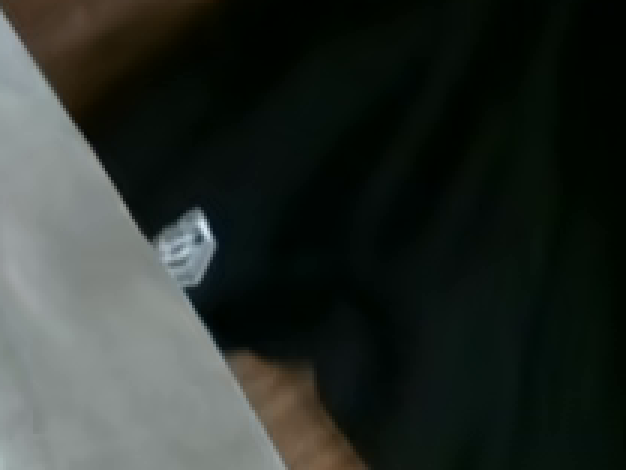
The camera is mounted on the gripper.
Now find how far the spot at column 534, row 432 is from the spot at column 315, row 324.
(a) 6.9 cm
(b) 3.7 cm
=> a
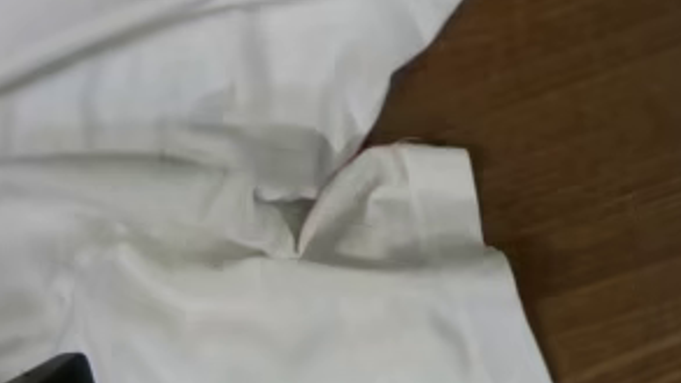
Now find how far the spot at column 589, row 356 is from the spot at column 449, row 279.
(a) 11.1 cm
(b) 2.7 cm
(c) 5.5 cm
=> c
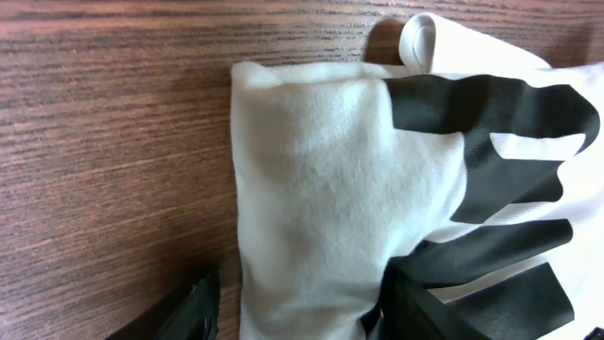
Now find how far the spot at column 81, row 53 is from the spot at column 417, row 49.
(a) 28.5 cm
(b) 16.7 cm
(c) 48.5 cm
(d) 9.8 cm
=> d
